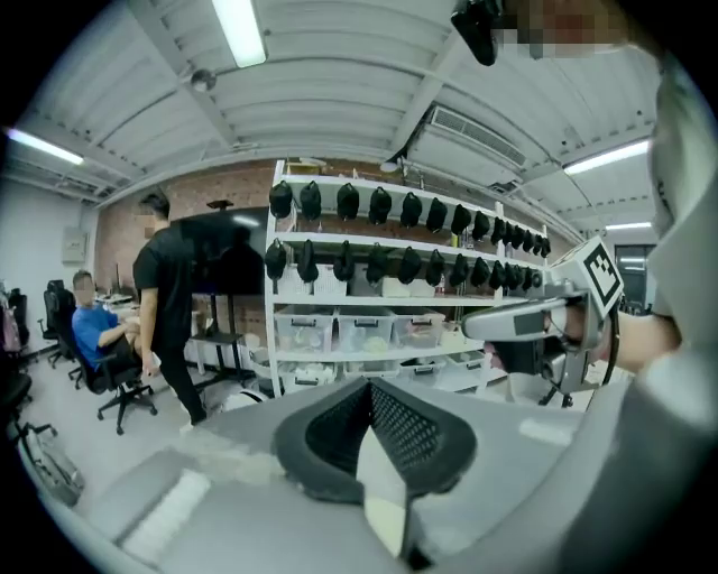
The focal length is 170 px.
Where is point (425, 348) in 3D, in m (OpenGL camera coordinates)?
(0.524, -0.483, -1.316)

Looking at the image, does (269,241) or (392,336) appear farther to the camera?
(392,336)

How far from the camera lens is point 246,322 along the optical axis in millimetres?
1634

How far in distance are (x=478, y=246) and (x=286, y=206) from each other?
6.797 feet

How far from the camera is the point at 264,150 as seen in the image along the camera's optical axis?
1.354 m

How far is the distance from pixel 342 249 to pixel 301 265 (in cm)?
28.8

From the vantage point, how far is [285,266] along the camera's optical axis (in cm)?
110.6

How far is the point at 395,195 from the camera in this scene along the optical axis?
117.1 cm

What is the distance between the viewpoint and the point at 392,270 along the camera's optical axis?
5.947ft

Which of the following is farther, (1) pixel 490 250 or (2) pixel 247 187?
(1) pixel 490 250

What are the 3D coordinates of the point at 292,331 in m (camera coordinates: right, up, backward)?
(-0.493, -0.289, -1.117)

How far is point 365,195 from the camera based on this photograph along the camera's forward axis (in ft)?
3.929

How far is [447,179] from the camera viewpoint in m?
1.808

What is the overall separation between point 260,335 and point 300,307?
72.2 centimetres

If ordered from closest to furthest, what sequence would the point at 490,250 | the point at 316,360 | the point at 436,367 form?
the point at 316,360, the point at 436,367, the point at 490,250

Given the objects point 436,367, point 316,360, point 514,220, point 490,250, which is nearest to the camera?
point 316,360

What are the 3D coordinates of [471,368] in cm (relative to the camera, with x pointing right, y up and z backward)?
(101.4, -72.9, -133.3)

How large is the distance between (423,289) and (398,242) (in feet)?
1.463

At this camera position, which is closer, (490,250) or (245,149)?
(245,149)

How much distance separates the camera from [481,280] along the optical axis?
126.8 centimetres

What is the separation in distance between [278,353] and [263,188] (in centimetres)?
168.6

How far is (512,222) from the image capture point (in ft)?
4.336

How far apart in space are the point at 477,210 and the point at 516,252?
5.095 feet
